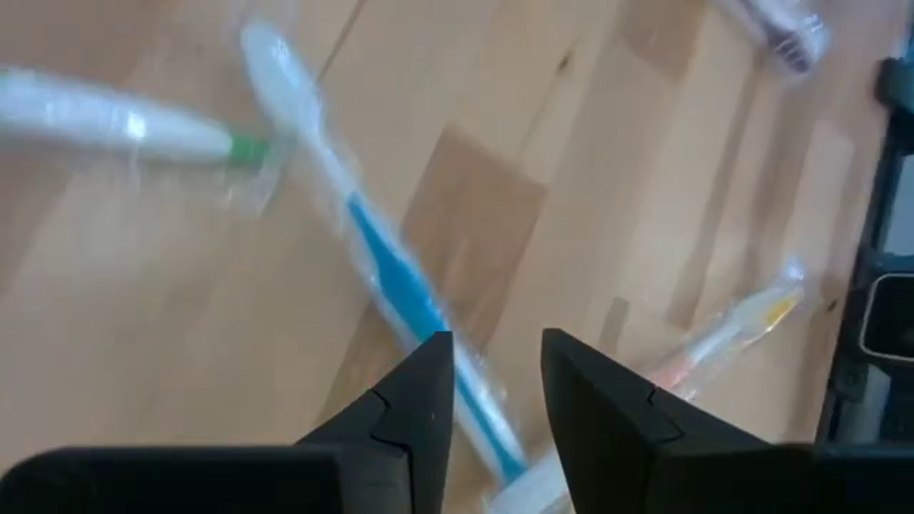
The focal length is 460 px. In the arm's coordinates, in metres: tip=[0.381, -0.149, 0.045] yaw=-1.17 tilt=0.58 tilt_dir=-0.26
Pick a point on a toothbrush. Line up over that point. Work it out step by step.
Toothbrush: at (59, 109)
Spot straight below the gripper: (433, 331)
Error right in the image ≈ -0.104 m
Error up in the image ≈ 0.059 m
Image right, in the arm's axes = (cos(yaw), sin(yaw)) = (cos(-1.17), sin(-1.17)) = (0.390, -0.921)
Image up, in the arm's axes = (-sin(yaw), cos(yaw)) = (0.921, 0.390)
Move = error right * image right + error up * image up = -0.104 * (0.390, -0.921) + 0.059 * (0.921, 0.390) = (0.014, 0.119) m
Goal = tip + move = (0.381, -0.149) + (0.014, 0.119) = (0.395, -0.030) m
Distance to move = sqrt(0.014^2 + 0.119^2) = 0.120 m
Lined up to begin with (within 0.02 m)? 0.120 >= 0.02, so no
